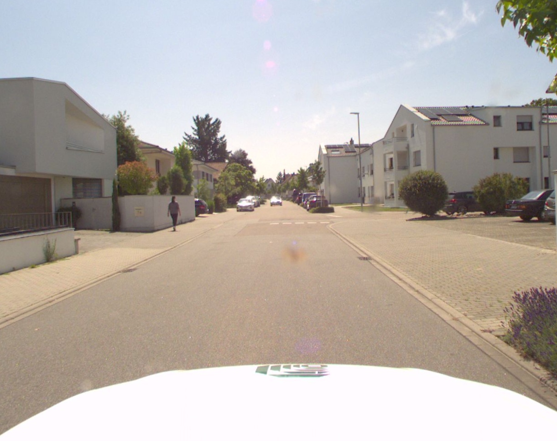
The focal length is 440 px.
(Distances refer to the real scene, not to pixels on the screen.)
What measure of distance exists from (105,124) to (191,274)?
67.3 feet

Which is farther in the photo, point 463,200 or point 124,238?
point 463,200

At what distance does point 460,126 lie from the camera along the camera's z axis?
3910cm

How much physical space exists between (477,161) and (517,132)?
461 centimetres

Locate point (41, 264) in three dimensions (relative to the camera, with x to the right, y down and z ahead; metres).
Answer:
(-5.99, 1.09, 11.41)

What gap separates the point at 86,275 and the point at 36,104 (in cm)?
1275

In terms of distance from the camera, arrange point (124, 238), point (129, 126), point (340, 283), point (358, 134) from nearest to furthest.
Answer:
point (340, 283), point (124, 238), point (129, 126), point (358, 134)

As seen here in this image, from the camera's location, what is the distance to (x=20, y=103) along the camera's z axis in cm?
1869

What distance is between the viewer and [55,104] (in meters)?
20.8

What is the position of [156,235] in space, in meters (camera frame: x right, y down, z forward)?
(-5.35, 0.60, 19.69)

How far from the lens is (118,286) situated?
849cm

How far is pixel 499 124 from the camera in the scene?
3973cm

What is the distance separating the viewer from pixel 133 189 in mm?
25518

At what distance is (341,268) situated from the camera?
9.32 metres

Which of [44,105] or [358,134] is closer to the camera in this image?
[44,105]

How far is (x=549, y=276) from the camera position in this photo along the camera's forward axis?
24.7 feet

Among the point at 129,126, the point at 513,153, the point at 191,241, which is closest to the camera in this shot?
the point at 191,241

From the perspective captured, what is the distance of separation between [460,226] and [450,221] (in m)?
2.89

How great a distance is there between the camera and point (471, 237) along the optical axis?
45.1 feet

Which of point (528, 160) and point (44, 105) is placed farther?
point (528, 160)

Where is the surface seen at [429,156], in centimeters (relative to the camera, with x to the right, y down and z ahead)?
(1355, -568, 3904)

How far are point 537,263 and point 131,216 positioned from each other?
1815cm

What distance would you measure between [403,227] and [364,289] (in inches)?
482
